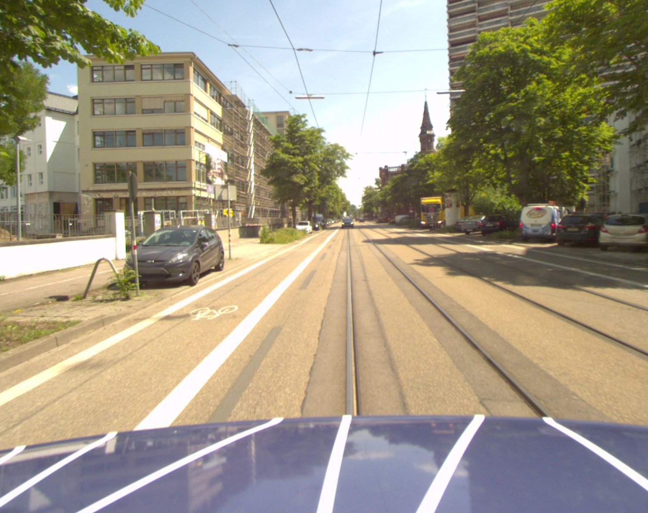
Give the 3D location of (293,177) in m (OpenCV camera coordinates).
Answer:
(-2.57, -6.88, 33.70)

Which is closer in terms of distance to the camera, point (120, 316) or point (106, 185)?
point (120, 316)

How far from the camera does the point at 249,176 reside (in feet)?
226

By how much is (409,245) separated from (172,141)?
3718cm

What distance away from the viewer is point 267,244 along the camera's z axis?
87.3 ft

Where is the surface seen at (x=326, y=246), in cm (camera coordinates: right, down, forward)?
(20, -62, 2276)

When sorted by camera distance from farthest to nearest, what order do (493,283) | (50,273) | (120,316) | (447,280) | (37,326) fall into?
(50,273), (447,280), (493,283), (120,316), (37,326)

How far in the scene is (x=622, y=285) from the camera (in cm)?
882

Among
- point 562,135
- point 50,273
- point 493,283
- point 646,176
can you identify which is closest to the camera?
point 493,283

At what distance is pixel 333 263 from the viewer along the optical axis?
1409cm

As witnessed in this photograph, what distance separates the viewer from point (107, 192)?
4698 centimetres

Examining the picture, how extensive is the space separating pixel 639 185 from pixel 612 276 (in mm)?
31291

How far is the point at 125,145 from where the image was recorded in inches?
1899

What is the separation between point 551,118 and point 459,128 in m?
6.05

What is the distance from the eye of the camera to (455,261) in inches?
552

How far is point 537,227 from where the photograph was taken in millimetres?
19523

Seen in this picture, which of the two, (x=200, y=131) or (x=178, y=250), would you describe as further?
(x=200, y=131)

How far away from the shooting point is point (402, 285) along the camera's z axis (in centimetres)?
975

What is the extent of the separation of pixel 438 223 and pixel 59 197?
2012 inches

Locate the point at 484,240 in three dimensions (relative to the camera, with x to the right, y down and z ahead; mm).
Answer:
(10153, -1021, 24033)

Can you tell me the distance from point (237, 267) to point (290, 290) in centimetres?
580

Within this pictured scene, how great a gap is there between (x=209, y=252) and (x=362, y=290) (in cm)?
469

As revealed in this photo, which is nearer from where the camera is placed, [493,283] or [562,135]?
[493,283]
